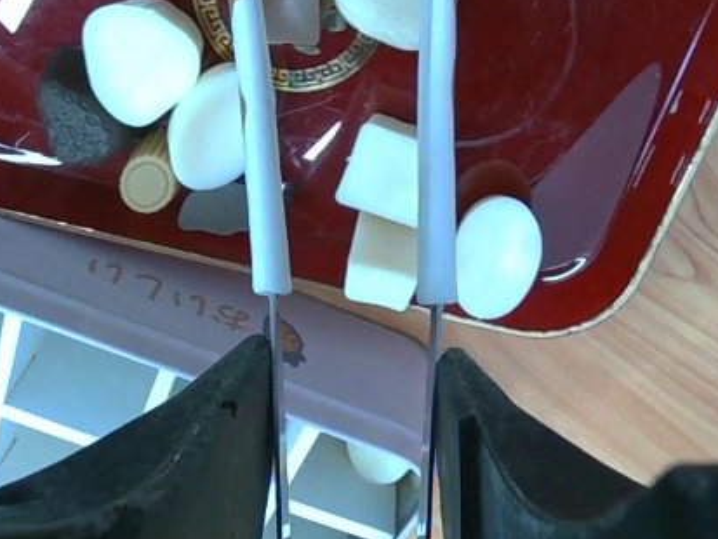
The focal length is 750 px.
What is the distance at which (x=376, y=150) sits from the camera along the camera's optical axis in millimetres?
211

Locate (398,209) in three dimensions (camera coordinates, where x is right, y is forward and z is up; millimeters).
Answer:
(12, 219, 18)

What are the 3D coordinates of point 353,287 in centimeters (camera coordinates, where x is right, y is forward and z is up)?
(-0.1, 21.7, -0.5)

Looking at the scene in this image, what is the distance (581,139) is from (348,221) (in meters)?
0.076

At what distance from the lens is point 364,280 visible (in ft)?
0.706

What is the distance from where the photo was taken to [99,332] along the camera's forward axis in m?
0.214

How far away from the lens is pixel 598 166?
22.6cm

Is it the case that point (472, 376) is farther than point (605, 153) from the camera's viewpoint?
No

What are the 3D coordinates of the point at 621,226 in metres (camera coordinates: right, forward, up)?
(0.083, 0.232, 0.013)

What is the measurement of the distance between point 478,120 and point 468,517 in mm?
155

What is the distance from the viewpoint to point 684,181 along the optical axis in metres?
0.205

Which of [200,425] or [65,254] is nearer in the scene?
[200,425]

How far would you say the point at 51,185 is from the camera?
240mm

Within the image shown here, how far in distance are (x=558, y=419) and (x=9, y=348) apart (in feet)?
0.636

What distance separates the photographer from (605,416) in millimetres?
283

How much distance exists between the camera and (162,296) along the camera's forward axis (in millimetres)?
236

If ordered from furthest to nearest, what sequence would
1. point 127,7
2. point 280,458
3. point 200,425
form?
point 127,7, point 280,458, point 200,425

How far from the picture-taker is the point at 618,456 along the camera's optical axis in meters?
0.293

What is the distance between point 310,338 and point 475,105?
9.2cm

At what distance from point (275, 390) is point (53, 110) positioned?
12.1 cm

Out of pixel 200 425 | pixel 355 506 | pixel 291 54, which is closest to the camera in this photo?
pixel 200 425
